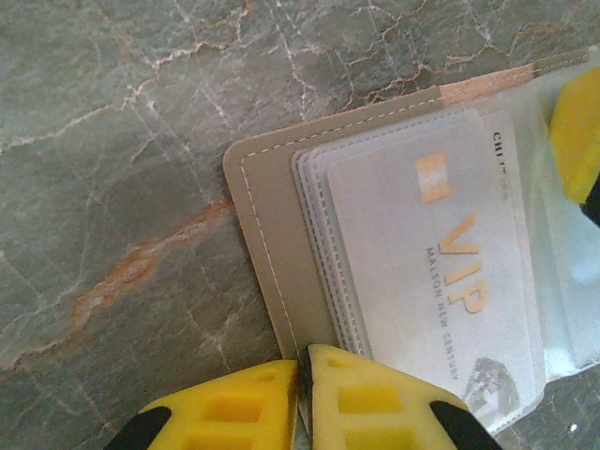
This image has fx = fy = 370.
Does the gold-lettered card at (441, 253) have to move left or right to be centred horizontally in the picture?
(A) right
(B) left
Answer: (B)
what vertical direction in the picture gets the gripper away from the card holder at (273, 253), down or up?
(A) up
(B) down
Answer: (B)
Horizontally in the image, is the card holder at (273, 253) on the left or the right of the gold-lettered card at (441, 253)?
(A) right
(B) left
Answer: (B)
